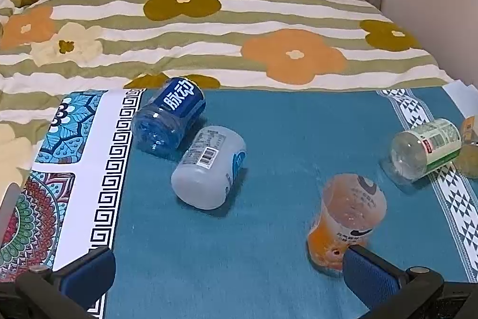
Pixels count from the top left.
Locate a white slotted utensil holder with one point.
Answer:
not visible
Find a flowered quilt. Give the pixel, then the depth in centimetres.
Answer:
[188, 29], 101.0 centimeters
